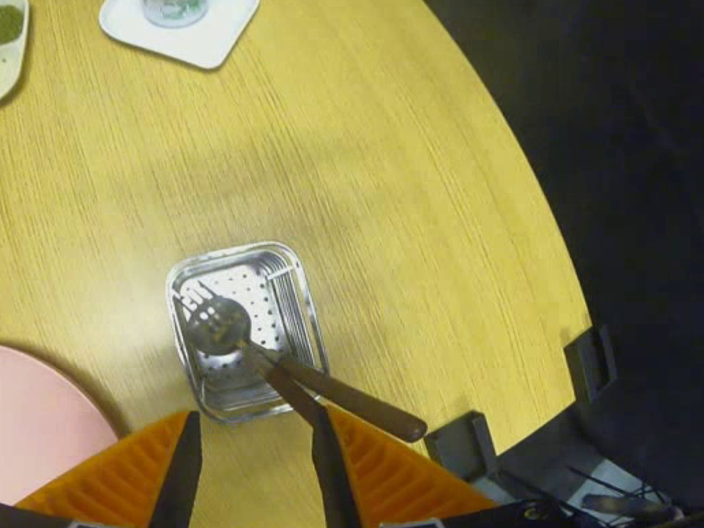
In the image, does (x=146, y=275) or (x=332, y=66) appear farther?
(x=332, y=66)

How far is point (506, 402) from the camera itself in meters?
0.39

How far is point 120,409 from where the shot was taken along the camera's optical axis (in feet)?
0.92

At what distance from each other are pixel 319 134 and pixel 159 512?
1.141ft

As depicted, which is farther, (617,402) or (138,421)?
(617,402)

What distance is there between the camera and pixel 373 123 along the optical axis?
389 millimetres

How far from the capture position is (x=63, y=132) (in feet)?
0.98

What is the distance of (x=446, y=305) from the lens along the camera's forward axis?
14.98 inches

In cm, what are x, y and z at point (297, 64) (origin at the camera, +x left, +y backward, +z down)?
(4.4, -37.6, -21.1)

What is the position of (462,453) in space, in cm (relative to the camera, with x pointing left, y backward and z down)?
(-10.4, -35.3, 18.7)

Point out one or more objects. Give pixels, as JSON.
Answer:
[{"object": "wire holder", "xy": [298, 281]}]

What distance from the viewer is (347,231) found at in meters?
0.36

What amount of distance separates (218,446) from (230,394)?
83 mm

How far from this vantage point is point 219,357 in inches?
11.34

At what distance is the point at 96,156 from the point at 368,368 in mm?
293

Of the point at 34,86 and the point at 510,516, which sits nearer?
the point at 510,516

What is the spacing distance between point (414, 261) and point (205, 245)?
0.564ft

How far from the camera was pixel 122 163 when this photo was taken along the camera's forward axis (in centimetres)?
31.1
